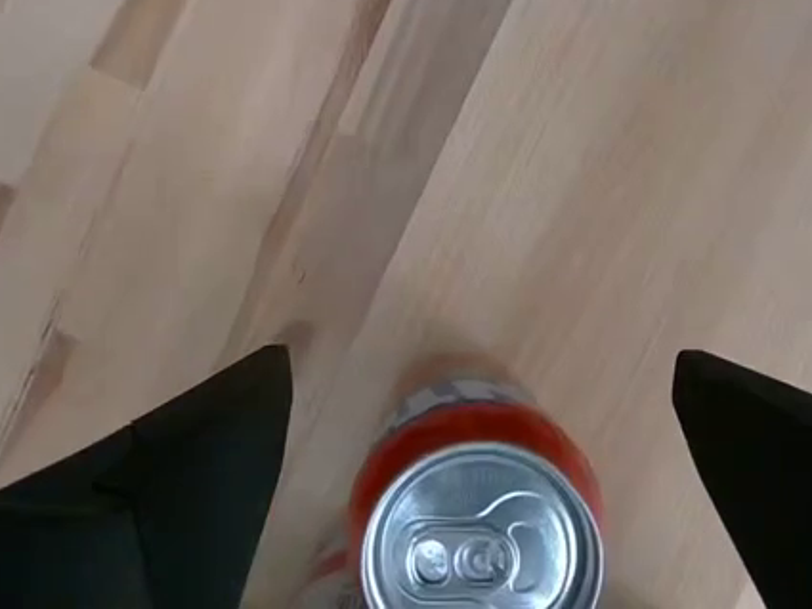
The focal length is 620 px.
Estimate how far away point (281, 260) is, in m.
0.305
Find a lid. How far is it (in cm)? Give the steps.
Position in the image: (480, 535)
Edge pixels: (367, 525), (595, 525)
Size in pixels = 595 − 367 = 228 px
True size ≈ 5.1 cm
Distance from the camera = focal length × true size ÷ size in pixels = 620 × 5.1 ÷ 228 = 13.9 cm
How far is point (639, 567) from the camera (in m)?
0.261
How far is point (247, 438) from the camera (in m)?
0.084
